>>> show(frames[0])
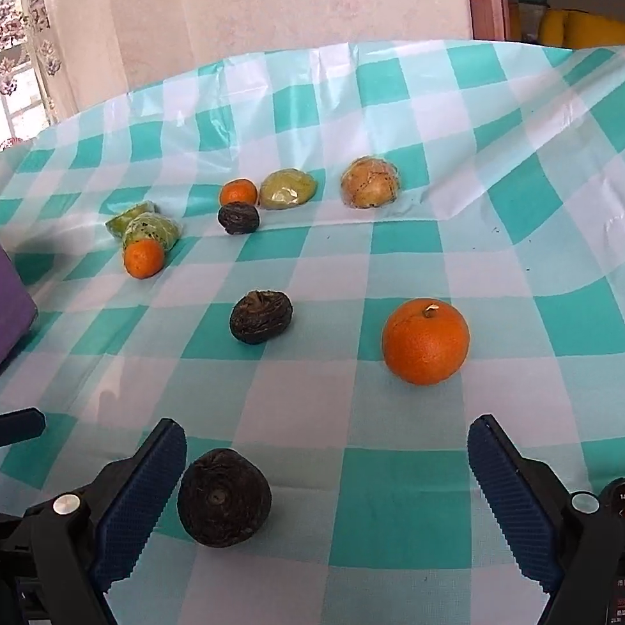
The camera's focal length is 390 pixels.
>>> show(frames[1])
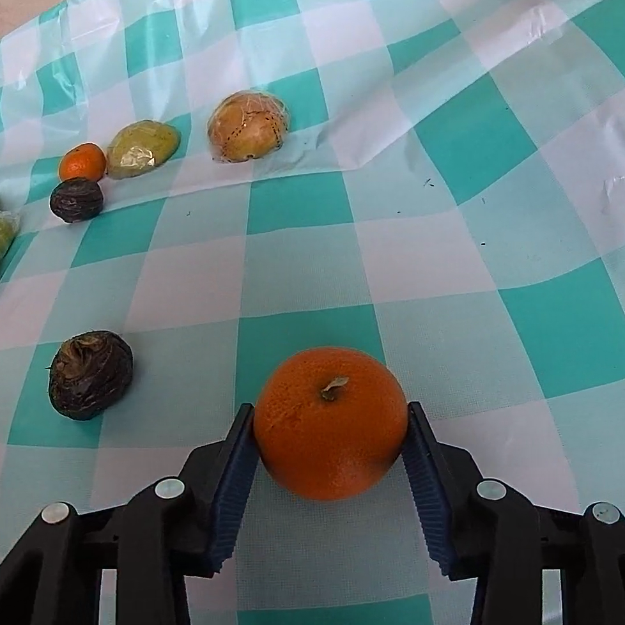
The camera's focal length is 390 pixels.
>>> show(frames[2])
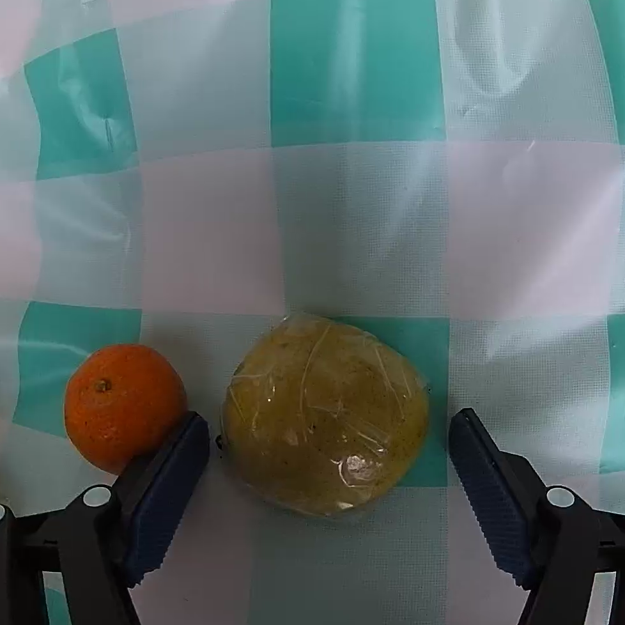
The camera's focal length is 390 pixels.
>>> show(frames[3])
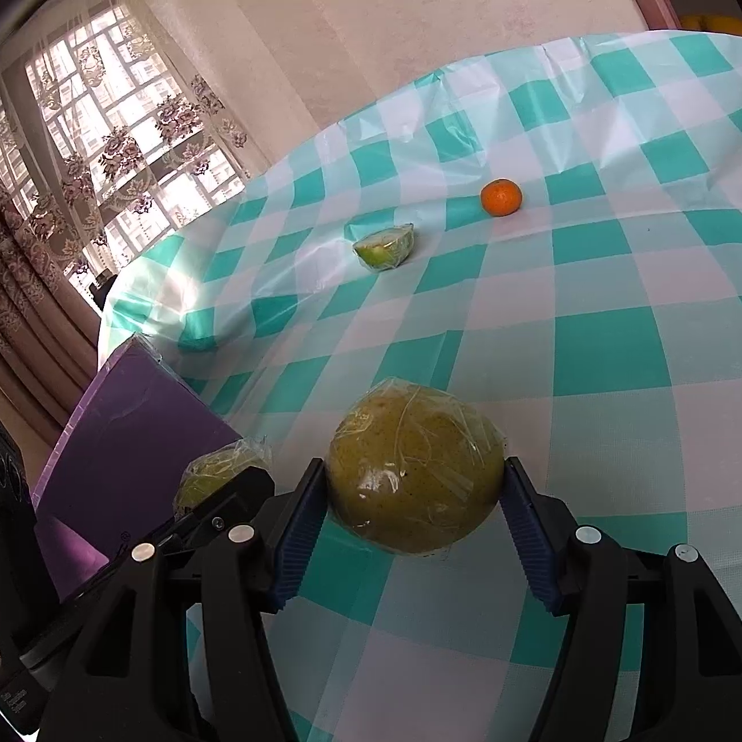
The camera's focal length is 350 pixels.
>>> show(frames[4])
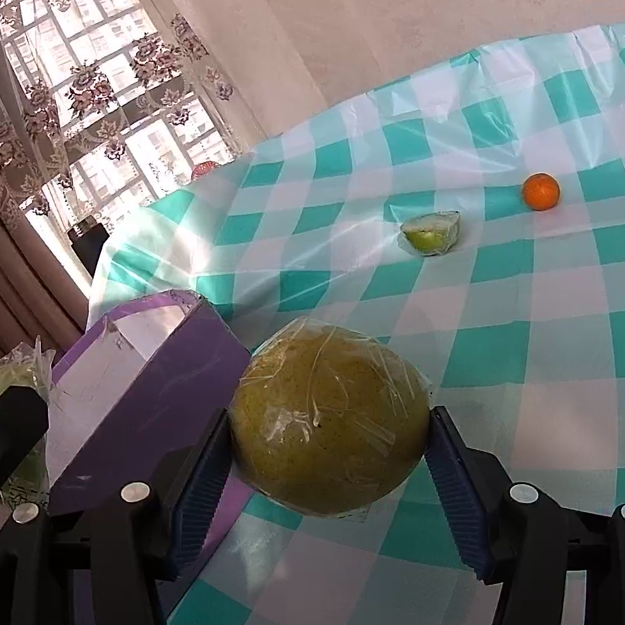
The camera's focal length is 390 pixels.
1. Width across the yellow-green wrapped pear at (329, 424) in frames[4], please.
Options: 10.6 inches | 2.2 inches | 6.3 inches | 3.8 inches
2.2 inches
